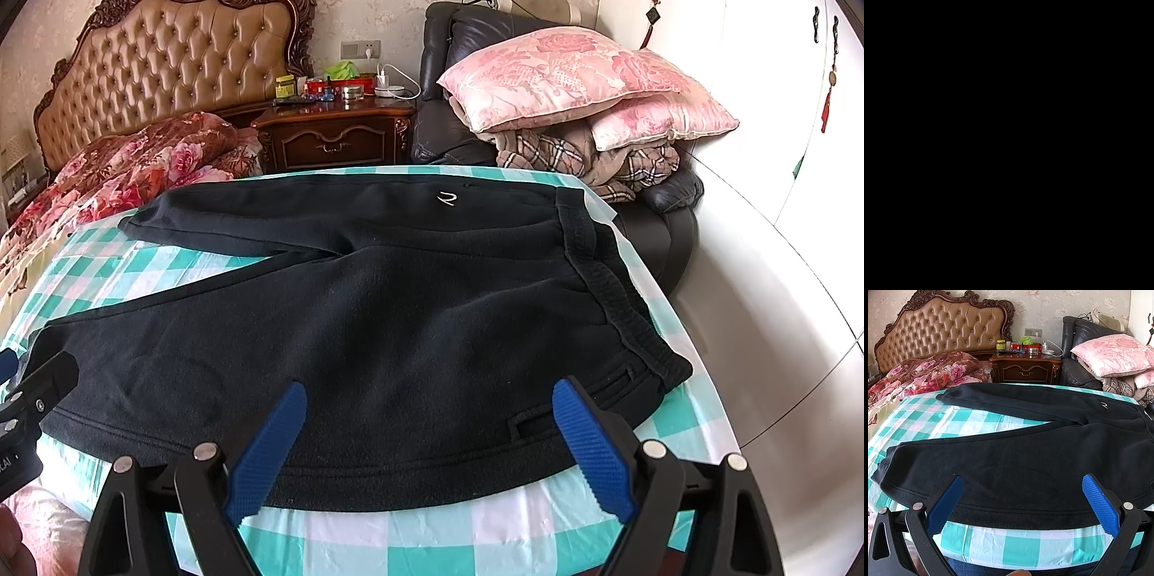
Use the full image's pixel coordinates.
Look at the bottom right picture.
Query: Is point column 1080, row 465 farther from the camera than the tufted headboard seen at column 943, row 327, or is it the other way around?
Result: The tufted headboard seen at column 943, row 327
Query: Can you estimate how far the tufted headboard seen at column 943, row 327 is from the teal-and-white checked sheet seen at column 1022, row 542?
Result: 1.764 m
Query: Is it the case that the floral quilt seen at column 913, row 378 is closer to the camera than the teal-and-white checked sheet seen at column 1022, row 542? Return a boolean.
Result: False
Query: Am I right that point column 989, row 507 is closer to the camera than point column 1117, row 399, or not? Return a boolean.
Result: True
Query: Measure the floral quilt seen at column 913, row 378 to point column 1078, row 477, straight line.
Result: 1.287 m
Query: What's the distance to the wooden nightstand seen at column 1027, row 367 from the camera position?
Result: 1.055 m
Query: Say whether point column 1106, row 330 sits closer to the lens than point column 1089, row 428 does. Return a boolean.
Result: False
Query: Distance between the wooden nightstand seen at column 1027, row 367 and point column 997, row 556 please
Result: 1.152 m
